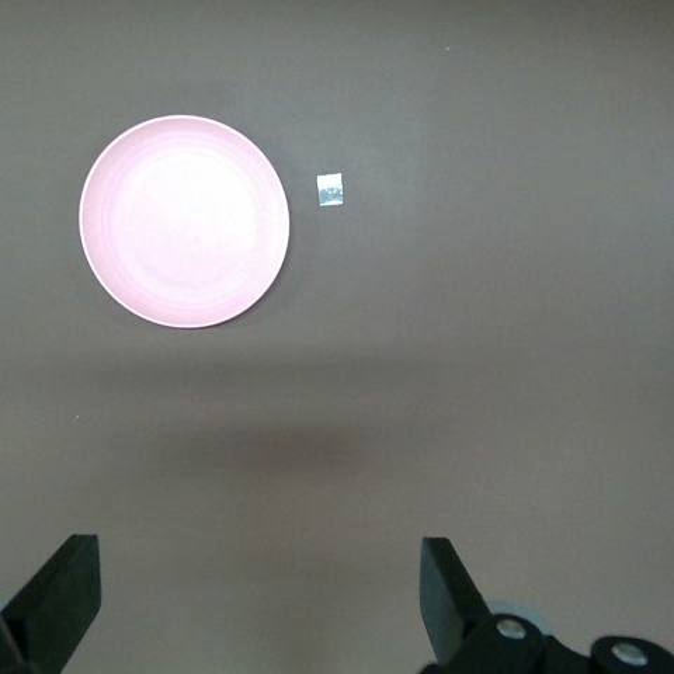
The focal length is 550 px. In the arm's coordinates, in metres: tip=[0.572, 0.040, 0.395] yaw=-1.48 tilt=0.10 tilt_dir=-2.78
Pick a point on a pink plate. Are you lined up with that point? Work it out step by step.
Pink plate: at (184, 209)
Going straight down, the gripper lands at: (275, 331)
Gap right in the image ≈ -0.086 m
Gap up in the image ≈ 0.122 m
Image right, in the arm's axes = (cos(yaw), sin(yaw)) = (cos(-1.48), sin(-1.48)) = (0.091, -0.996)
Image up, in the arm's axes = (-sin(yaw), cos(yaw)) = (0.996, 0.091)
Move = gap right * image right + gap up * image up = -0.086 * (0.091, -0.996) + 0.122 * (0.996, 0.091) = (0.114, 0.097) m
New position = tip + move = (0.572, 0.040) + (0.114, 0.097) = (0.686, 0.137) m
Length of the move = sqrt(0.114^2 + 0.097^2) = 0.150 m
Lined up (within 0.02 m)? 0.150 >= 0.02, so no
